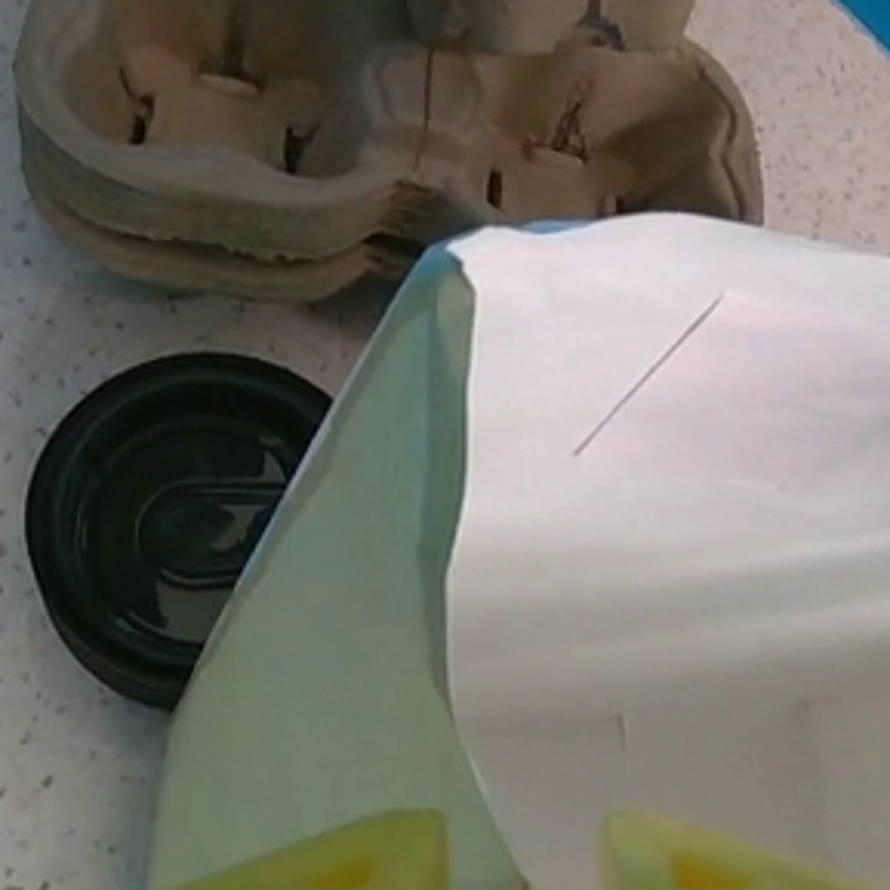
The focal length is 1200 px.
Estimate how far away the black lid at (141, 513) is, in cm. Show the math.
Actual size ~ 8.5 cm
Edge pixels: (71, 649), (224, 354)
Size in pixels = sqrt((224 - 71)**2 + (649 - 354)**2) = 332 px
Depth = focal length * actual size / size in pixels = 1200 * 8.5 / 332 = 30.7 cm
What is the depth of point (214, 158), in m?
0.309
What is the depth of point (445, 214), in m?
0.333
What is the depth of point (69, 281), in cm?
37.5
